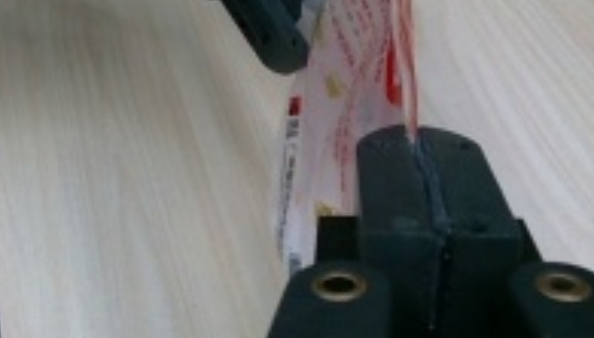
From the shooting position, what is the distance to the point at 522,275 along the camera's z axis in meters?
0.07

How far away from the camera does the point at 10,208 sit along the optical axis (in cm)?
33.1

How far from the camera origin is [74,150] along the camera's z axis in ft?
1.13

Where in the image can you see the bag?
[360,31]

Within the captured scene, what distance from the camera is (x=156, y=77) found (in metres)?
0.36

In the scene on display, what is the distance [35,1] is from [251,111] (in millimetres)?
152

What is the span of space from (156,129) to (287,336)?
29.3cm

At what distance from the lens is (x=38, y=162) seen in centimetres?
34.2

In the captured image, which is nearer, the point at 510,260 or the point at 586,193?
the point at 510,260

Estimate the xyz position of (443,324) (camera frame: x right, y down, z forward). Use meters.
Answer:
(0.018, 0.019, 0.080)

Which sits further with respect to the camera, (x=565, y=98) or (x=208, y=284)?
(x=565, y=98)

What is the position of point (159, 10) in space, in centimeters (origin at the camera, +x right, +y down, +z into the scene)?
(-7.7, -9.1, 38.4)

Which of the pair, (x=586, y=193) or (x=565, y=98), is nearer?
(x=586, y=193)

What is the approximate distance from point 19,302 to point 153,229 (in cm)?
6.5

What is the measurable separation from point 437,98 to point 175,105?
5.40 inches

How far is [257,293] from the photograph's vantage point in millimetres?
301

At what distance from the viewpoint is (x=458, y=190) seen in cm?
8.7

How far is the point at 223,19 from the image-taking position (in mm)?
377
